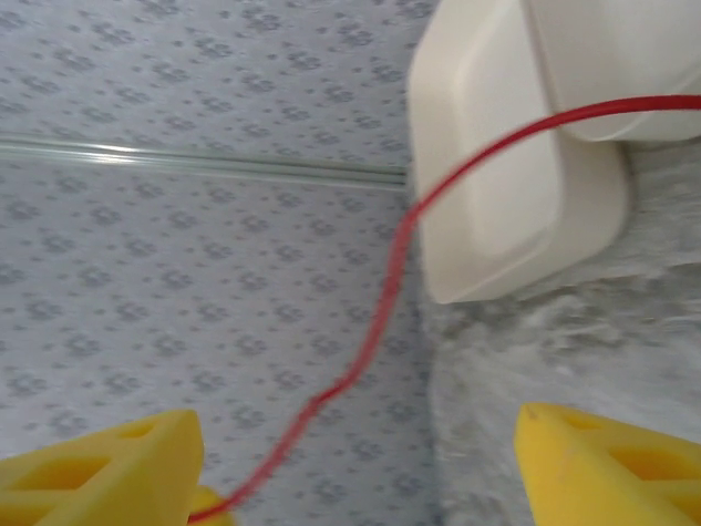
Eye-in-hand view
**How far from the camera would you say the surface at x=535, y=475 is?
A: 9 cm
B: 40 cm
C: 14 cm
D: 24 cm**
A

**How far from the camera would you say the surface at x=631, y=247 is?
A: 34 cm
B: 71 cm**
A

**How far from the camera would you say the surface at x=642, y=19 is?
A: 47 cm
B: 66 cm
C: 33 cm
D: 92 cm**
C

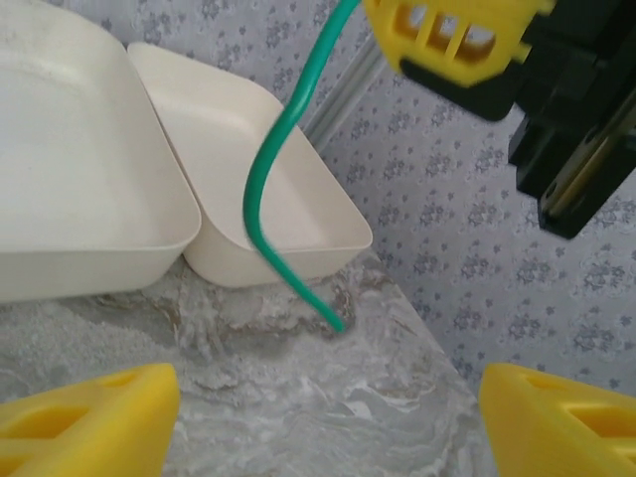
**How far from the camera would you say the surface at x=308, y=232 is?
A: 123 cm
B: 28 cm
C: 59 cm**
C

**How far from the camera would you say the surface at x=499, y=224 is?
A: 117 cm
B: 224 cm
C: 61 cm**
C

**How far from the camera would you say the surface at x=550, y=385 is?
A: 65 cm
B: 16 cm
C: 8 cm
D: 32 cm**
C

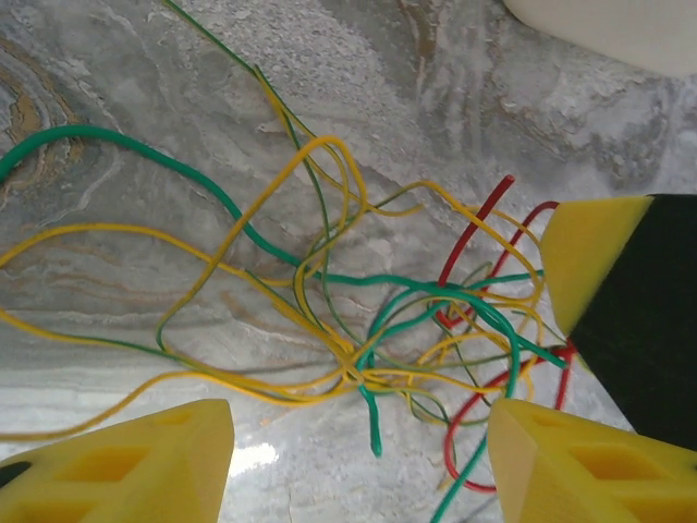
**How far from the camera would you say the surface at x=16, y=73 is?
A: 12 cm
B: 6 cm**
A

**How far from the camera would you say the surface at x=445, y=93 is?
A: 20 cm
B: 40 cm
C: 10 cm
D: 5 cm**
A

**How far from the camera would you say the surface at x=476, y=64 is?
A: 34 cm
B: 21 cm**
B

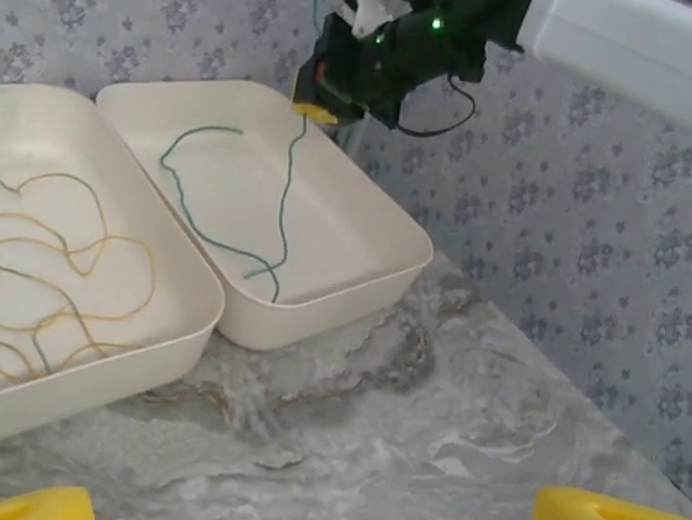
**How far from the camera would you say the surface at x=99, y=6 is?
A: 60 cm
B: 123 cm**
A

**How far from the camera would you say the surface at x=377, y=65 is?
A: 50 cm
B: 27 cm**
A

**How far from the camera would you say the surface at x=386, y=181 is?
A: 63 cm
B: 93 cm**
B

